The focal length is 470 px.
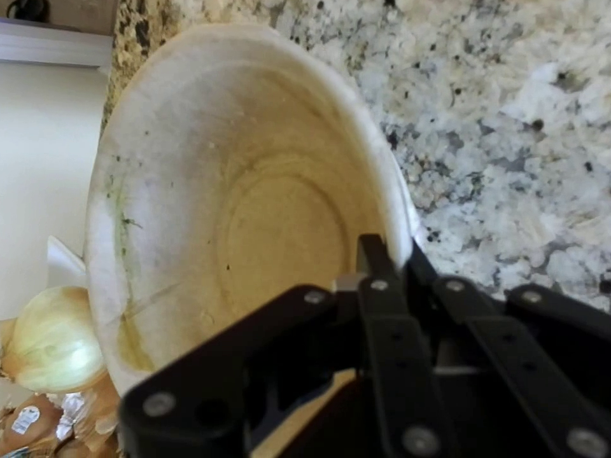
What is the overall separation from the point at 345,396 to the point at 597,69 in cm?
17.6

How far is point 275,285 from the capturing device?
24.4cm

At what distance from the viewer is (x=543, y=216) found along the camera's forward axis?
21.0 cm

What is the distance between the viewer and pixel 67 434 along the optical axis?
0.446 m

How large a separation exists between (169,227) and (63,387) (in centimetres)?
21.6

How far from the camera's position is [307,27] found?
10.35 inches

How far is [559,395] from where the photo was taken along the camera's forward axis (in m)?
0.078

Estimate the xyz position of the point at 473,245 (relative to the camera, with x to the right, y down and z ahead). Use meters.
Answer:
(0.084, 0.008, 0.232)

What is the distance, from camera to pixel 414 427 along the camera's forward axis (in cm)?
7.1

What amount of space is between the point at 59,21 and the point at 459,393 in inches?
94.91

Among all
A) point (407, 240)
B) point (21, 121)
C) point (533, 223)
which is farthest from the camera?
point (21, 121)

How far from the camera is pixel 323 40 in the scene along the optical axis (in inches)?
10.17

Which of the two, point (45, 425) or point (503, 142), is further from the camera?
point (45, 425)

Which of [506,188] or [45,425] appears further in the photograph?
[45,425]

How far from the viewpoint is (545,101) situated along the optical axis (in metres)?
0.200

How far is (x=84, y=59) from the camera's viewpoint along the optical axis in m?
1.671

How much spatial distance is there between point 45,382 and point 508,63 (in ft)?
1.279

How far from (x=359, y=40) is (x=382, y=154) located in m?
0.117

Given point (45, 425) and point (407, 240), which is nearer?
point (407, 240)

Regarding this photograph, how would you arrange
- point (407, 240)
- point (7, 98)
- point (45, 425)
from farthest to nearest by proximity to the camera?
point (7, 98)
point (45, 425)
point (407, 240)

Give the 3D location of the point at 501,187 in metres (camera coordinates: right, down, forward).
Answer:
(0.092, -0.019, 0.218)

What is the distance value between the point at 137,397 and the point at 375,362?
4.5cm

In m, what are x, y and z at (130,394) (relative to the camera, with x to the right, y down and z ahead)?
(-0.033, 0.031, 0.087)
